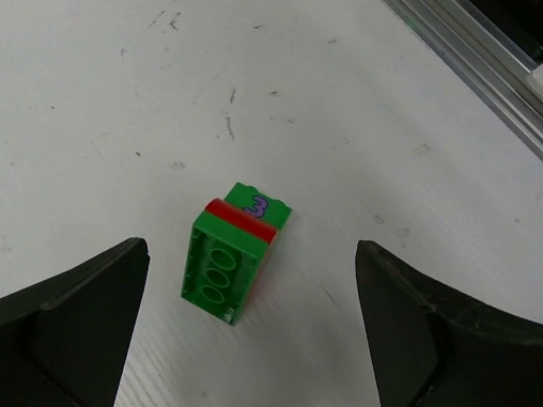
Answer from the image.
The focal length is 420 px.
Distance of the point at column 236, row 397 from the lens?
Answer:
20.9 centimeters
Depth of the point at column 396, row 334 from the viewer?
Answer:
10.4 centimeters
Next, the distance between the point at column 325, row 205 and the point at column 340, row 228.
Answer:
1.5 centimeters
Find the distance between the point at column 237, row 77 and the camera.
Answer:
26.6 centimeters
